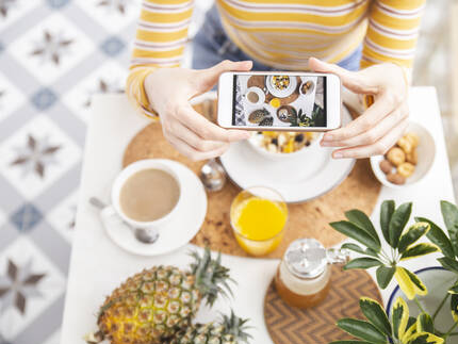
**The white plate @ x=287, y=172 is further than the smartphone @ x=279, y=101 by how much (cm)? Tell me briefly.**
Just about 14.1 cm.

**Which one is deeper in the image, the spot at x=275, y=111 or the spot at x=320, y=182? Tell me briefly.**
The spot at x=320, y=182, by depth.

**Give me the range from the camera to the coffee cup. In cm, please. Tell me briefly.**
Somewhere near 87.9 cm.

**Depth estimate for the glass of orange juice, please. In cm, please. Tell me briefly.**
Somewhere near 87.4 cm.

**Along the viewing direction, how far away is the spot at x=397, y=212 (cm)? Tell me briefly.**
Approximately 71.5 cm.

